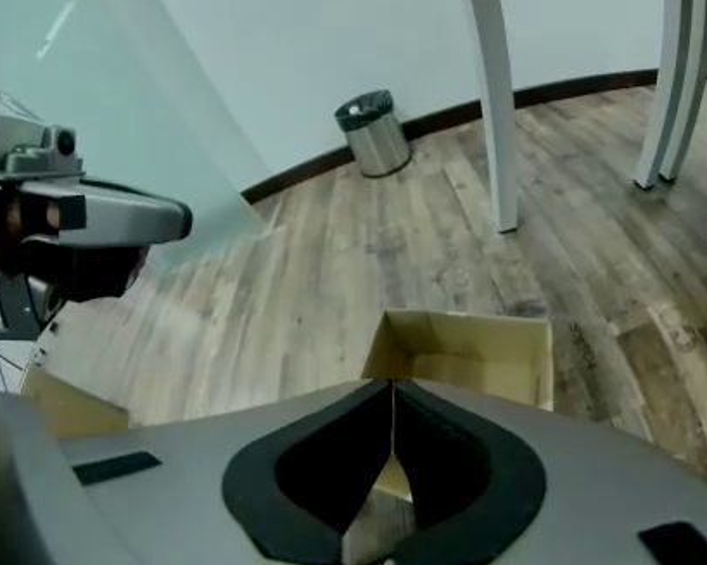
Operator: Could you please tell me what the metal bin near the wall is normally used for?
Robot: Holding rubbish.
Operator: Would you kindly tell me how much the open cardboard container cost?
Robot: Sorry, the photo can't show its price.
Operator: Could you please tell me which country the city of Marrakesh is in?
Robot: Morocco.
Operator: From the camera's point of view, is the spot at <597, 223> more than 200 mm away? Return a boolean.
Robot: True
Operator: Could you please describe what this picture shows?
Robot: A gripper's wrist camera looks down at a wood-look floor with an open cardboard box, a lined metal bin by the wall, some pale furniture legs and another robotic device on the left.
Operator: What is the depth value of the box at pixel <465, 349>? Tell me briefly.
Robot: The camera is 475 mm from the box at pixel <465, 349>.
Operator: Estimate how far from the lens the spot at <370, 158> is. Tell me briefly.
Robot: The spot at <370, 158> sits about 964 mm away.
